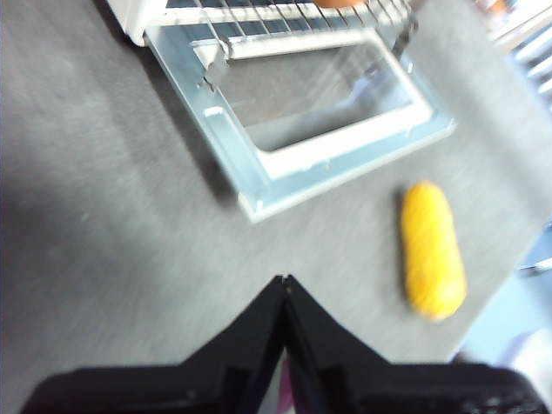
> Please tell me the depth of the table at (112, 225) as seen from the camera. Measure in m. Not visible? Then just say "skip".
0.263 meters
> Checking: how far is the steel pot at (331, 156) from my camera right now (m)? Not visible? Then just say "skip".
skip
